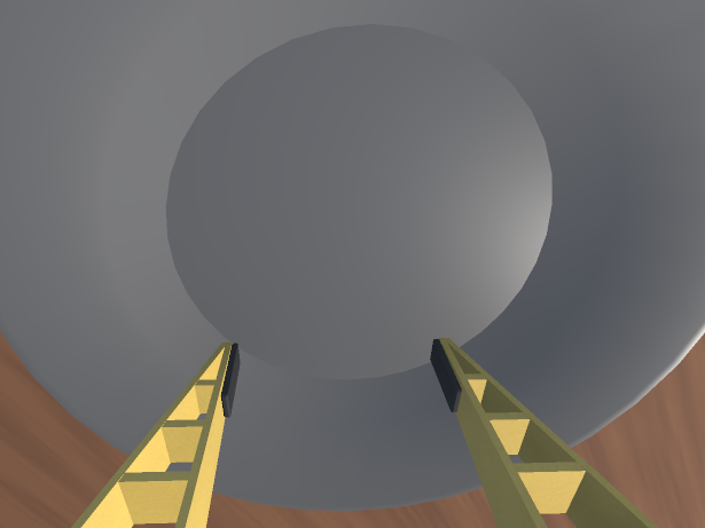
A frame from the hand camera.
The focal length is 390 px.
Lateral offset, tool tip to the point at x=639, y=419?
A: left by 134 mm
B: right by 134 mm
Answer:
B
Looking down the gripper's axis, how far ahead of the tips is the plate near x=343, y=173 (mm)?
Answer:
12 mm
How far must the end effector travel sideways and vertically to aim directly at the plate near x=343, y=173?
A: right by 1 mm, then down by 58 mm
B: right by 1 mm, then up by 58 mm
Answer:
B
